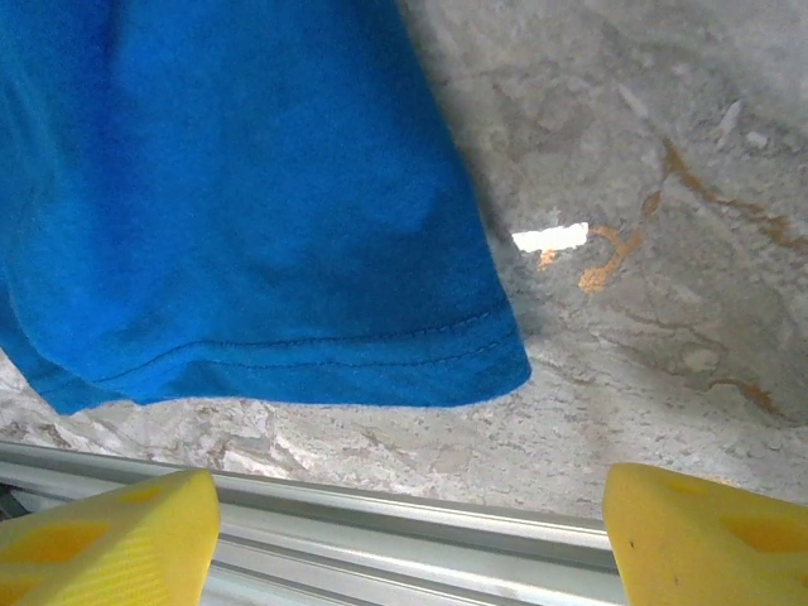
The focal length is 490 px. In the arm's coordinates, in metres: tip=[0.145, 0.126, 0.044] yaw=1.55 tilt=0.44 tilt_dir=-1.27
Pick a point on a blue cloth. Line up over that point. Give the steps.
Blue cloth: at (236, 196)
Spot straight below the gripper: (447, 416)
Gap right in the image ≈ -0.050 m
Gap up in the image ≈ 0.043 m
Image right, in the arm's axes = (cos(yaw), sin(yaw)) = (cos(1.55), sin(1.55)) = (0.021, 1.000)
Image up, in the arm's axes = (-sin(yaw), cos(yaw)) = (-1.000, 0.021)
Move = gap right × image right + gap up × image up = -0.050 × (0.021, 1.000) + 0.043 × (-1.000, 0.021) = (-0.044, -0.049) m
Goal = tip + move = (0.145, 0.126) + (-0.044, -0.049) = (0.101, 0.077) m
Length of the move = √((-0.044)² + (-0.049)²) = 0.066 m
Lined up already (within 0.02 m)? 0.066 ≥ 0.02, so no
